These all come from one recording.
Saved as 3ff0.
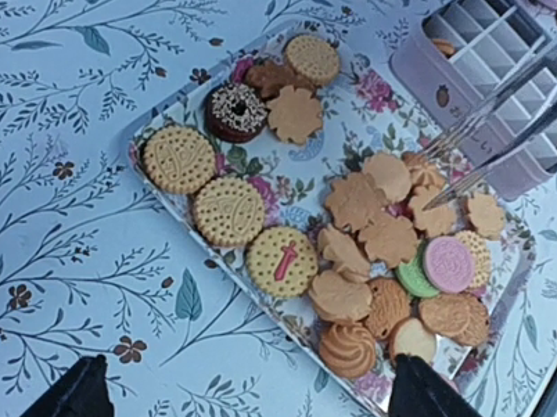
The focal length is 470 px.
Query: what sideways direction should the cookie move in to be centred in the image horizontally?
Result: right
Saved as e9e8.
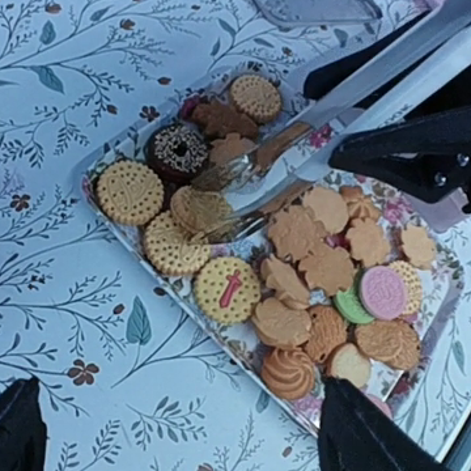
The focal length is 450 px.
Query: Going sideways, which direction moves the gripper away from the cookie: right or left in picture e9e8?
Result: right
